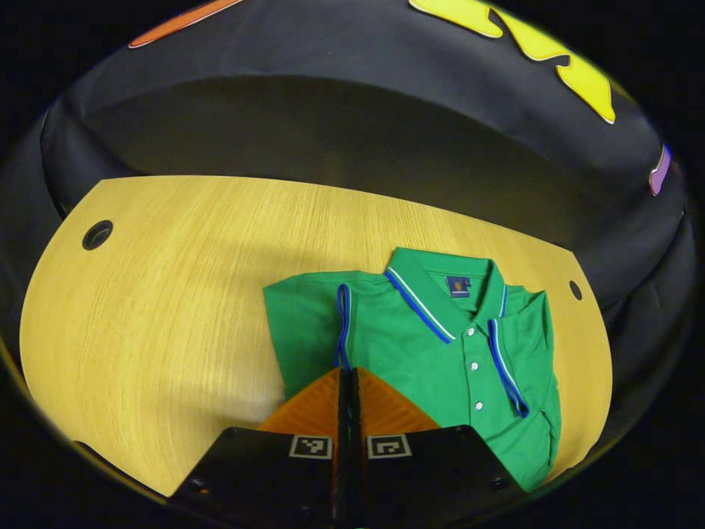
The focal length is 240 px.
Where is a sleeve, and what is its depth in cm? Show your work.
Pixel: (304, 321)
Endpoints: (272, 340), (341, 329)
Size in the image = √((341 − 272)² + (340 − 329)²) = 70 px
Actual size ≈ 5.9 cm
Depth = focal length × actual size / size in the image = 240 × 5.9 / 70 = 20.2 cm
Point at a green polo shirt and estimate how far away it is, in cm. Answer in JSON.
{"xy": [428, 323], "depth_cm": 22.0}
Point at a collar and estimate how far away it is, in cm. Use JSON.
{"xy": [411, 264], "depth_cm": 24.9}
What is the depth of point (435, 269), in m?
0.256
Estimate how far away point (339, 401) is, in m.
0.108
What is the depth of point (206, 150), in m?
0.234
